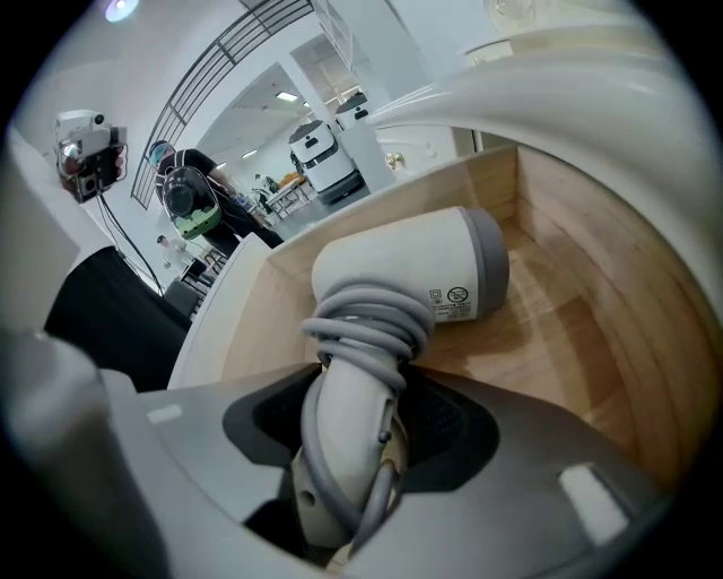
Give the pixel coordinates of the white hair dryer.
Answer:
(406, 277)

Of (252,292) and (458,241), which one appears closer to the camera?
(458,241)

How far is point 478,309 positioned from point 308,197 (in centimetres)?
392.2

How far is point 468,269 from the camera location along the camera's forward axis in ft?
0.307

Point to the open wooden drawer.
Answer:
[565,236]

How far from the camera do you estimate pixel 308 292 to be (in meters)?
0.202

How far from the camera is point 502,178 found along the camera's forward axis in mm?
105

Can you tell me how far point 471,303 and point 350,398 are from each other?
0.264 ft

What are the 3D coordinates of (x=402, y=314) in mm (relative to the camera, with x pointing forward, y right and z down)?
(91, 23, 17)

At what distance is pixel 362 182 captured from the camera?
2.207 metres

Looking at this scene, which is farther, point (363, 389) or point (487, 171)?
point (487, 171)

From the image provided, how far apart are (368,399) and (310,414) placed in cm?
3.4

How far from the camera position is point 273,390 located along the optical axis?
0.215 feet

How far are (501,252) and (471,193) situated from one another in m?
0.067

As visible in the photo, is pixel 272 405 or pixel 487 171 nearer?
pixel 272 405

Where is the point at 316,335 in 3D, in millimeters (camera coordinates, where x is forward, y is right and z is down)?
(95, -25, 30)

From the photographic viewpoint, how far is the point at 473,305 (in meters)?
0.082

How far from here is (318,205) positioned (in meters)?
2.657

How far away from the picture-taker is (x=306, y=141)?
1700mm
